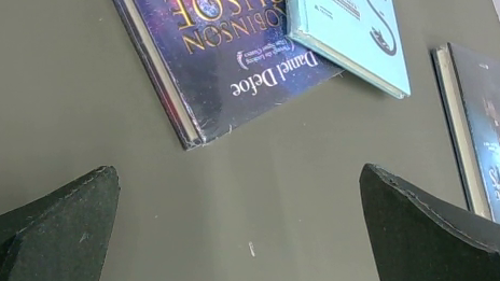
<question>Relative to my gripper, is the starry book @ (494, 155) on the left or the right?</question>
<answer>right</answer>
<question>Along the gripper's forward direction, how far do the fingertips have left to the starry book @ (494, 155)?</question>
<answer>172 millimeters</answer>
